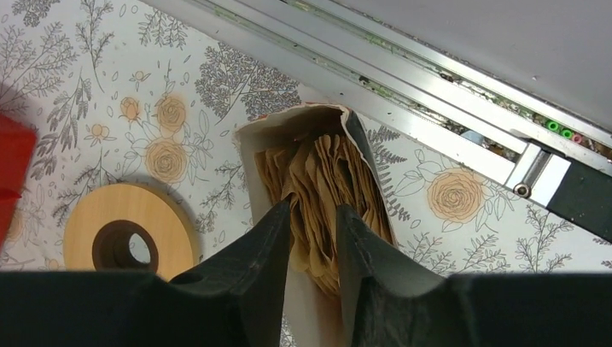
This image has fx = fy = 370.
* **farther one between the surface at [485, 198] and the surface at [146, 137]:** The surface at [146, 137]
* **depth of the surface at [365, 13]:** 305 mm
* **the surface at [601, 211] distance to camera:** 270 mm
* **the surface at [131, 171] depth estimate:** 326 mm
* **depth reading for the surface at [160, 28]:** 307 mm
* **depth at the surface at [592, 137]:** 288 mm
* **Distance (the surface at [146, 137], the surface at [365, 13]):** 214 mm
